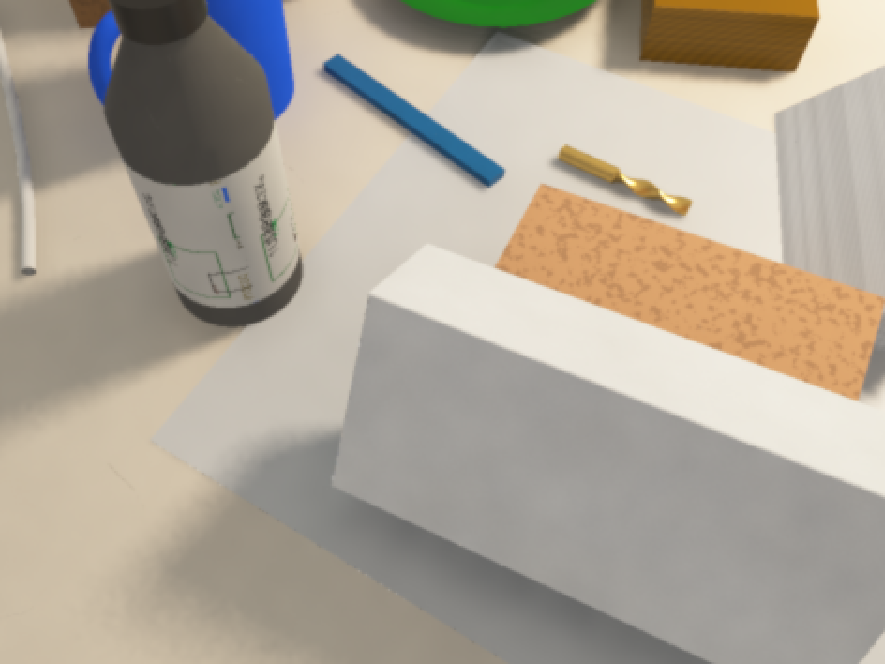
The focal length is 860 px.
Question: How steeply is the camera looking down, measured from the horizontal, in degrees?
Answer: 56 deg.

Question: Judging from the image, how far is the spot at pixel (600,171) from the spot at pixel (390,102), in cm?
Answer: 11.4 cm.

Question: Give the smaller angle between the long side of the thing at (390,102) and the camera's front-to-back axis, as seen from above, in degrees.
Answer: 47 deg.

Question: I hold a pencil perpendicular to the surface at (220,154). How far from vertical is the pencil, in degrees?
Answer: 89 deg.

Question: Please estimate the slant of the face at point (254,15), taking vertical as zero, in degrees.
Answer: 0 deg.

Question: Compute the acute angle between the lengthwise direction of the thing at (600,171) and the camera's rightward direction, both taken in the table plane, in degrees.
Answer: 33 deg.

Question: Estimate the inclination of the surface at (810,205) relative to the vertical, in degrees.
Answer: 48 deg.

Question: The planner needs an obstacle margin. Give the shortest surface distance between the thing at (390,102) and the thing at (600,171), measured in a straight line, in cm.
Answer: 2.8 cm.

